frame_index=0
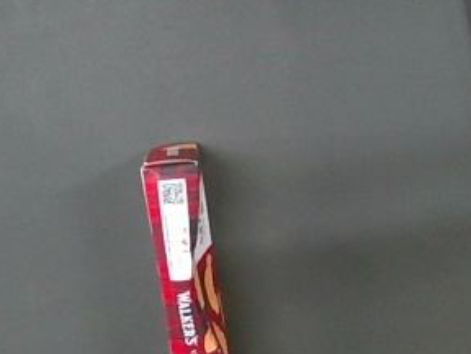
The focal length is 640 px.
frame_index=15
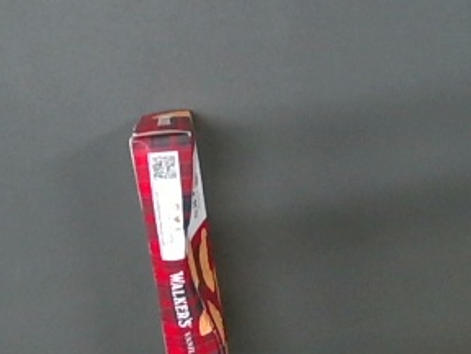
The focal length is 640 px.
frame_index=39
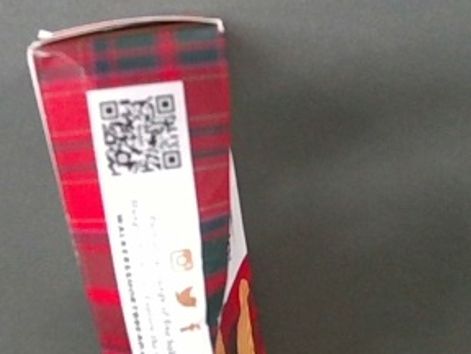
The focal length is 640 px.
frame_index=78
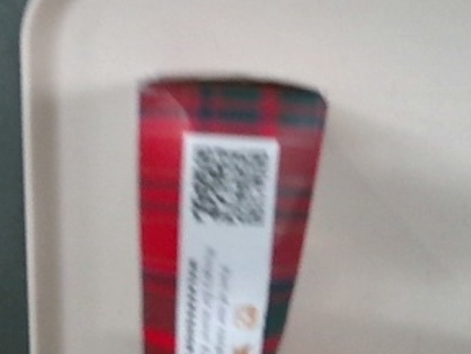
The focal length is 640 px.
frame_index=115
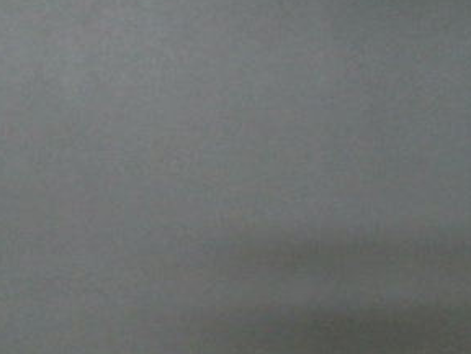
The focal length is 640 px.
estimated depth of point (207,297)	55 cm
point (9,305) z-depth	55 cm
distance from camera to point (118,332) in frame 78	24 cm
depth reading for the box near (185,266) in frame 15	43 cm
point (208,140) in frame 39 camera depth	13 cm
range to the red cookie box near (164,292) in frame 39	13 cm
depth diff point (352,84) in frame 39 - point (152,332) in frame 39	10 cm
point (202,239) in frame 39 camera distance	13 cm
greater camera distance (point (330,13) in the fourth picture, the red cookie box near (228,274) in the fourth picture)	Point (330,13) in the fourth picture
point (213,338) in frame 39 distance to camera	14 cm
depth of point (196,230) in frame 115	55 cm
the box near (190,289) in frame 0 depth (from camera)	46 cm
